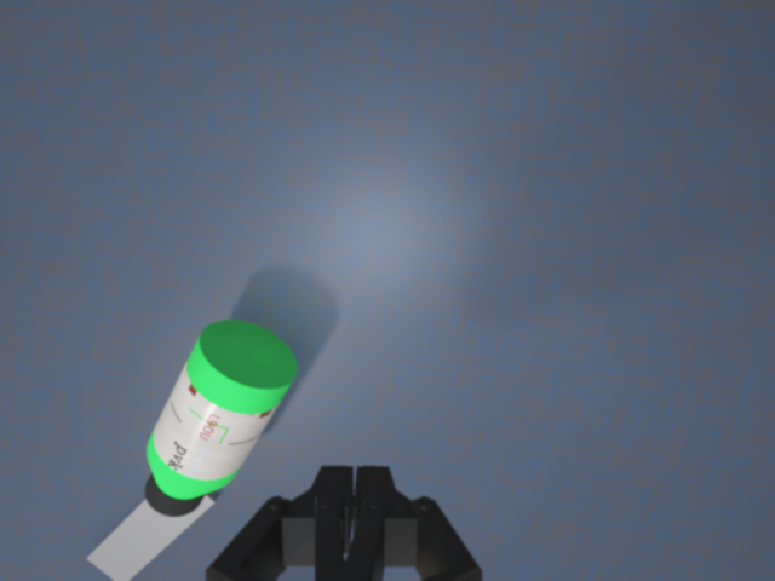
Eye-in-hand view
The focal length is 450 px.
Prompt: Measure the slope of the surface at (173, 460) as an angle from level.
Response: 8°

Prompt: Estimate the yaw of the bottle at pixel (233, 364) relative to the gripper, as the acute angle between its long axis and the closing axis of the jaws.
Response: 60°

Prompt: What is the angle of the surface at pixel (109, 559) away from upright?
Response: 90°

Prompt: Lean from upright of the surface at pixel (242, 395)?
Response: 66°

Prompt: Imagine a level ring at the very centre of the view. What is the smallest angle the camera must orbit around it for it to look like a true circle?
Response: 20°

